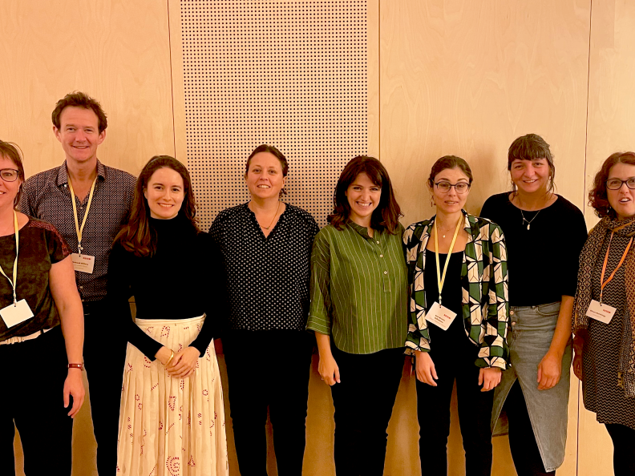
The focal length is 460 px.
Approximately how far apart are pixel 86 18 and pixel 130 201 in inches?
46.9

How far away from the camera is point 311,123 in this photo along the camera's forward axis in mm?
2865

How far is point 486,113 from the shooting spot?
9.56ft

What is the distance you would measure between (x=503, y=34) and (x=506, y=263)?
1.51 meters

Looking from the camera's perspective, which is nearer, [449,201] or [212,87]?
[449,201]

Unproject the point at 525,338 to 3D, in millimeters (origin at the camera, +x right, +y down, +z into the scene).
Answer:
(1091, 528, 2446)

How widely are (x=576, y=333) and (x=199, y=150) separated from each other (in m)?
2.37

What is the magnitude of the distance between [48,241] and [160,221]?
1.62 feet

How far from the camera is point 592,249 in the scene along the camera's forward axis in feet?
7.56

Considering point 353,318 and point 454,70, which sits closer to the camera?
point 353,318

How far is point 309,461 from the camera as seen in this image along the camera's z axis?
9.87 ft

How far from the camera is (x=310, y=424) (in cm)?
298

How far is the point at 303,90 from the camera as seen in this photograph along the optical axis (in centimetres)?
284

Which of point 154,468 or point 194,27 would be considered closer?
point 154,468

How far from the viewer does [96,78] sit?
2.78 meters

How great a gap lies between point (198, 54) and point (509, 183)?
81.9 inches

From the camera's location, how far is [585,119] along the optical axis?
9.62 feet

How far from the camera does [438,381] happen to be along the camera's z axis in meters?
2.39

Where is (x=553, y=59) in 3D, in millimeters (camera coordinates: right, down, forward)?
(1465, -1108, 2896)

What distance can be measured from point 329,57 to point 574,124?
1.60m

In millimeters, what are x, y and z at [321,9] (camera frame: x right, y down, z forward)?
(21, -1380, 2799)
